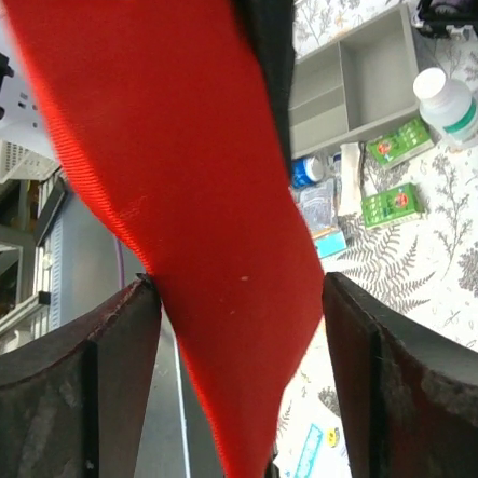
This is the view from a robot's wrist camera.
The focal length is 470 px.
How far should the end effector advance along its axis to be level with the green box located at <394, 207>?
A: 244mm
B: 516mm
A
The white-capped bottle within 200mm of the fingers' ends?
A: No
B: Yes
A
quick check: the green box located at <394, 207> left or right of the tool tip
A: right
B: left
A
